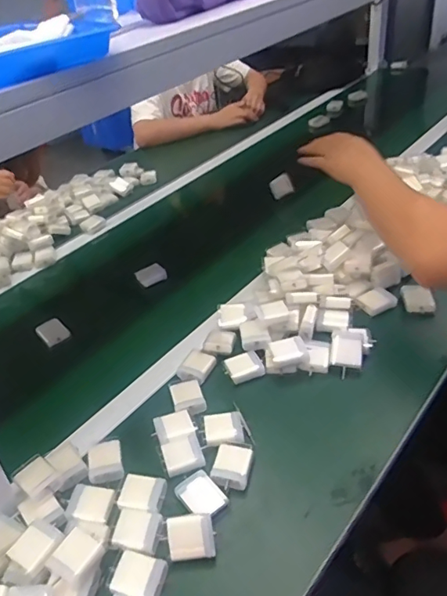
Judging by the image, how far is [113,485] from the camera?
22.92 inches

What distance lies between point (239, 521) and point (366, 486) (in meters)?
0.15

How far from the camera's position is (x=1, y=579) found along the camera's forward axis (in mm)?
490

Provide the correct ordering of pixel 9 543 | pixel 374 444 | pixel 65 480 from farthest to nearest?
pixel 374 444
pixel 65 480
pixel 9 543

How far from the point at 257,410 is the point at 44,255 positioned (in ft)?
2.00

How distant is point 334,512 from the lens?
1.824ft

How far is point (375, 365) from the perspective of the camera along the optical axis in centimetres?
73.0

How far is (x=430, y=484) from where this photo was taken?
1.05 m

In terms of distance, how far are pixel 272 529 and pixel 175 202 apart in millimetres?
1571

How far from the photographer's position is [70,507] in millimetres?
558

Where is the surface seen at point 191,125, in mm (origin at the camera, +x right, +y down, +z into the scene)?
(-111, -561, 1626)

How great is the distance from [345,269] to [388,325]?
0.11 m

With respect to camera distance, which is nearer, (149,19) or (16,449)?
(149,19)

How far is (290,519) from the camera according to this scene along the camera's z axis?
0.55m

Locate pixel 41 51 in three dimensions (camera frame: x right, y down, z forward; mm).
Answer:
(-176, -236, 461)

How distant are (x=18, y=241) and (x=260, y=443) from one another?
71.0 cm

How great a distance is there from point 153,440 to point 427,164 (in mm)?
844

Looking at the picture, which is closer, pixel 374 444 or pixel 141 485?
pixel 141 485

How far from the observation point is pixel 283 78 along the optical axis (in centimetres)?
188.1

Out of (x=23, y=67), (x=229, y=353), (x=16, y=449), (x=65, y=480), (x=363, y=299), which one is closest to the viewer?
(x=23, y=67)

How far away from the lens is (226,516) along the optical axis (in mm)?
553

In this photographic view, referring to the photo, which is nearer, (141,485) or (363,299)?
(141,485)

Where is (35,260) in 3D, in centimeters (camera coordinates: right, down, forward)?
(-40.2, -7.9, 102.0)
